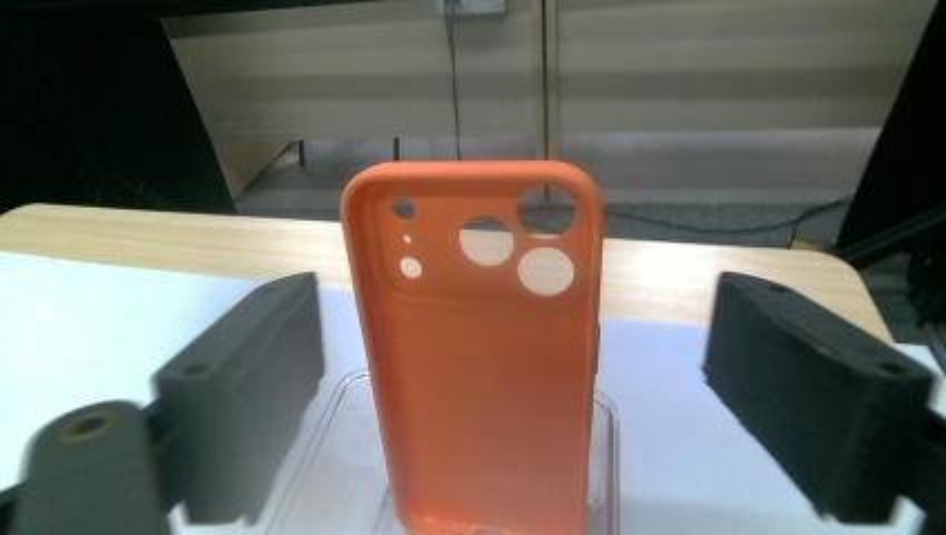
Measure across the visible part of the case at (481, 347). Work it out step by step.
Actual size ≈ 7.5 cm
Endpoints: (367, 347), (596, 347)
Size in pixels = 596 - 367 = 229 px
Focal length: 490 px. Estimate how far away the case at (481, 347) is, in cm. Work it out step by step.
Depth = focal length × actual size / size in pixels = 490 × 7.5 / 229 = 16.0 cm
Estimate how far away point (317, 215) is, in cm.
171.0
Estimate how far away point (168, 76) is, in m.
1.104
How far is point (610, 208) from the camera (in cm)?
158.2
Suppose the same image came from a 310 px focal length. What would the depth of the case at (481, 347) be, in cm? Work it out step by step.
Depth = focal length × actual size / size in pixels = 310 × 7.5 / 229 = 10.2 cm
